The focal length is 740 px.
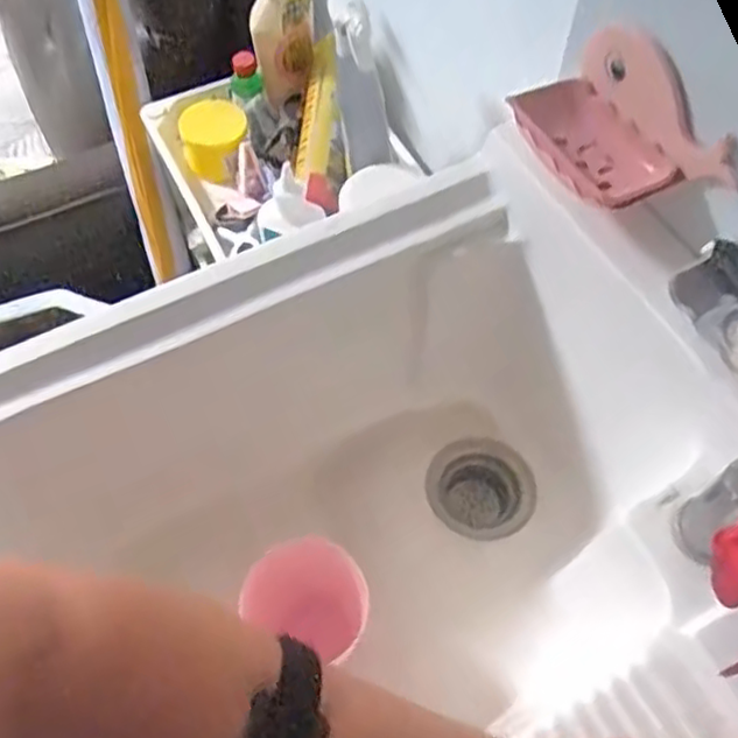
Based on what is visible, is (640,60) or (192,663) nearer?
(192,663)

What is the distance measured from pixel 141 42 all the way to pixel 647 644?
1111mm

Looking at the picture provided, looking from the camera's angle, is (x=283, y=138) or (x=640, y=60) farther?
(x=283, y=138)

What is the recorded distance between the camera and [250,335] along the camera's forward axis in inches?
25.33

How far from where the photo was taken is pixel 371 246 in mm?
638

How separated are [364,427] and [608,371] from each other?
0.266 meters

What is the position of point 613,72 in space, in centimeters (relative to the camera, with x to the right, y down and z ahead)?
(18.7, -22.6, 56.8)

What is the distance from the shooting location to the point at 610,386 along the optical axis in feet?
2.292

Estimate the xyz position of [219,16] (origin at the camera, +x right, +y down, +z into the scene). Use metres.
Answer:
(-0.245, -0.579, 1.212)

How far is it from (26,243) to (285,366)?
25.21 inches

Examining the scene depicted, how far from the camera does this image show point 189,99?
3.303ft

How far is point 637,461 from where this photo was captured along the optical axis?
26.87 inches

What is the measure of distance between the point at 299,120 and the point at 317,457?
455 mm

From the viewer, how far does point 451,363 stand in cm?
77.8

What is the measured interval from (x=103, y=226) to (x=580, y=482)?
0.800 meters

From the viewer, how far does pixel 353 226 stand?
2.090 feet

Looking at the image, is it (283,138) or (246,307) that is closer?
(246,307)

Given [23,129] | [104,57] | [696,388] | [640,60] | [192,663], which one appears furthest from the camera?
[23,129]

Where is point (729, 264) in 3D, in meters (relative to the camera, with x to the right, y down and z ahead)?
(0.248, -0.072, 0.514)

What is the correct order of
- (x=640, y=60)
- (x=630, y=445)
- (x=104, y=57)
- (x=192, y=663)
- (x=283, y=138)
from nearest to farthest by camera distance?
1. (x=192, y=663)
2. (x=640, y=60)
3. (x=630, y=445)
4. (x=283, y=138)
5. (x=104, y=57)

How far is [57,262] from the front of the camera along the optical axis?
1.164 metres

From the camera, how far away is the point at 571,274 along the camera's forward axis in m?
0.675

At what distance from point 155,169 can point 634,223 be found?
73.9 centimetres
